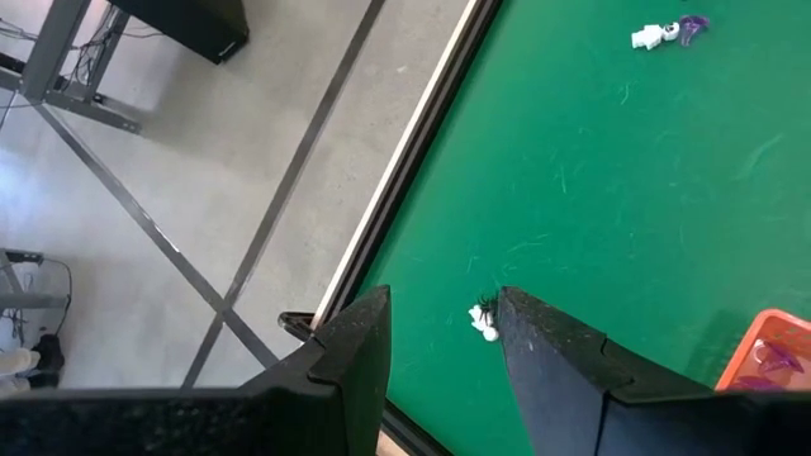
To grasp the white trinket at (483, 321), the jaws have to slide right.
For pointing at the white trinket at (483, 321), the required shift in the wrist image is down.
The camera is separated from the white trinket at (483, 321) by 0.38m.
